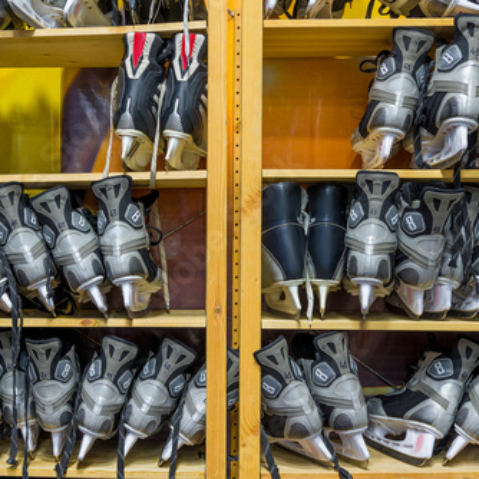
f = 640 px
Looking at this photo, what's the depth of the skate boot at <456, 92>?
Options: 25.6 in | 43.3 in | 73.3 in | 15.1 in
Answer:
43.3 in
